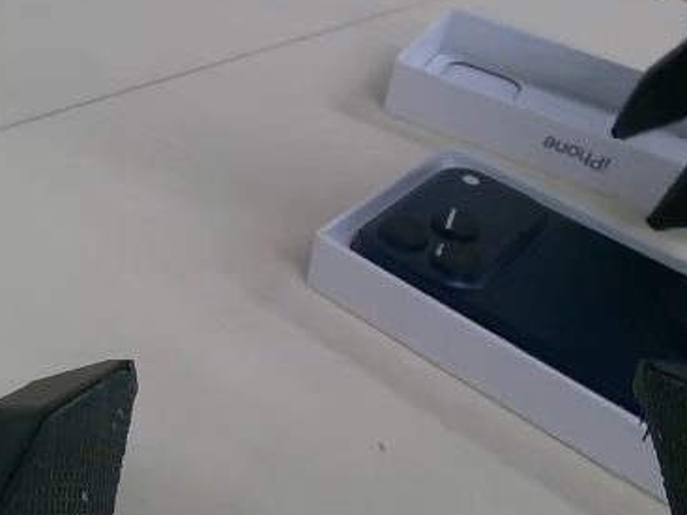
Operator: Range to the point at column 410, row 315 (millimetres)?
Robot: Estimated at 213 millimetres.
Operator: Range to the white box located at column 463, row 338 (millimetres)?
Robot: Estimated at 206 millimetres.
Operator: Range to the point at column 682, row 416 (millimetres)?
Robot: Estimated at 92 millimetres.
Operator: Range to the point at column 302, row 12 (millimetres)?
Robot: Estimated at 415 millimetres.
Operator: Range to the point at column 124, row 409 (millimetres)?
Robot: Estimated at 97 millimetres.
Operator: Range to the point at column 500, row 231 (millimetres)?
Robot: Estimated at 243 millimetres.
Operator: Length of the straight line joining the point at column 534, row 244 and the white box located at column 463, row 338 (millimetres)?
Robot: Best guess: 52 millimetres.
